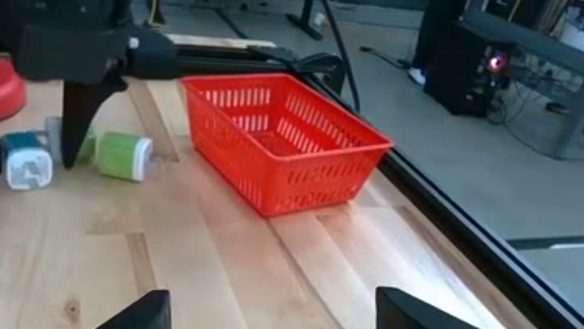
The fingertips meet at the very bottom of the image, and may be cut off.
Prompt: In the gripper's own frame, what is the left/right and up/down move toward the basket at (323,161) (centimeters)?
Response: 5.0 centimeters to the right / 2.4 centimeters down

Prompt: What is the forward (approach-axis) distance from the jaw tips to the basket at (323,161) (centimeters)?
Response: About 25.1 centimeters

